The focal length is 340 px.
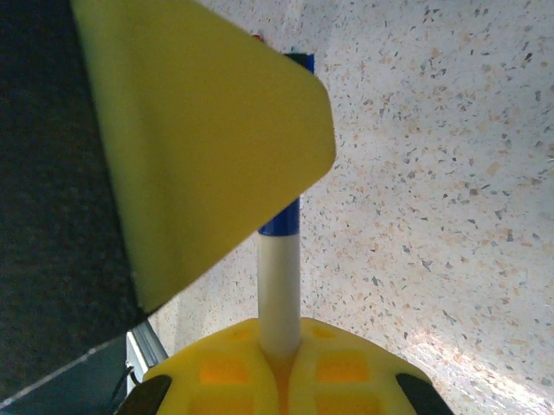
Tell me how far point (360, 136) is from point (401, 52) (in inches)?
1.71

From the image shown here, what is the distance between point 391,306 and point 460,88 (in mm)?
105

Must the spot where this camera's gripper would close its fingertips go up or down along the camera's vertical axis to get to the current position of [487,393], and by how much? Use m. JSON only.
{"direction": "down", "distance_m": 0.038}

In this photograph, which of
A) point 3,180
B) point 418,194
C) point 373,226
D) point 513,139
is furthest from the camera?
point 373,226

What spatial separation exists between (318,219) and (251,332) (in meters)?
0.136

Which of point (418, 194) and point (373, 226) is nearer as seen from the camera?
point (418, 194)

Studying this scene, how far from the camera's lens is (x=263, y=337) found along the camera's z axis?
0.074 m

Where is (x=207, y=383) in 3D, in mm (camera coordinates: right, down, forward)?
(-13, 31, 61)

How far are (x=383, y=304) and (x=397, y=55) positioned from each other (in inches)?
4.83

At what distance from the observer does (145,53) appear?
3.2 cm

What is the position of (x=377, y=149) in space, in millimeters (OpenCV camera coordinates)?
(50, -31, 171)

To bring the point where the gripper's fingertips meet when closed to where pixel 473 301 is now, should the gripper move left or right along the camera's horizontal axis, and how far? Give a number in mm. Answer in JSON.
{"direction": "right", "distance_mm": 78}

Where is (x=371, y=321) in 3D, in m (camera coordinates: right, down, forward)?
(0.050, 0.059, 0.180)

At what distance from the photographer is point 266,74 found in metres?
0.044

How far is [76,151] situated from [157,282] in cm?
1.5

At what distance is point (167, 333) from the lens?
0.487 meters

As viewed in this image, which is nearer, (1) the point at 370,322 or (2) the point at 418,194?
(2) the point at 418,194

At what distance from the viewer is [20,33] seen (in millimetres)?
29

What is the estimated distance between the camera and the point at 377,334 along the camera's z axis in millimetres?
178

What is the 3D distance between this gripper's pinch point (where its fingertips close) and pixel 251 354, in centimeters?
2.4

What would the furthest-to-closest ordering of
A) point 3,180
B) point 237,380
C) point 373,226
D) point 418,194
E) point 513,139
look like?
point 373,226
point 418,194
point 513,139
point 237,380
point 3,180

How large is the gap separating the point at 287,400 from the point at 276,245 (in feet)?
0.094

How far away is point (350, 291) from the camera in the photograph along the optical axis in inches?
7.57

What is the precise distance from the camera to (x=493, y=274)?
5.12 inches

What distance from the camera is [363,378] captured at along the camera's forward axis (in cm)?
6.3

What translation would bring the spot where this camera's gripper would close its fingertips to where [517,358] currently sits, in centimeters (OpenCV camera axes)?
(8.8, 2.0, 3.2)
